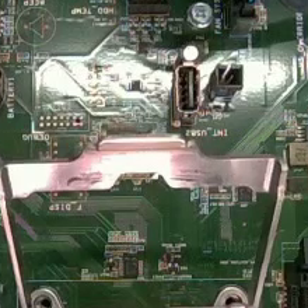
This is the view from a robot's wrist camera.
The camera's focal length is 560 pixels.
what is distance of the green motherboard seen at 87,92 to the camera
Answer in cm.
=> 17.1 cm.
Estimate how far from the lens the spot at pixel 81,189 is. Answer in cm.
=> 16.5 cm.
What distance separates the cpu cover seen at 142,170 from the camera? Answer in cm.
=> 16.7 cm.
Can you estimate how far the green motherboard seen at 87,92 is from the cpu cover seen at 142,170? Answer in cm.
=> 2.9 cm.
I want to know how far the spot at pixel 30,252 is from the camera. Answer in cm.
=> 16.1 cm.
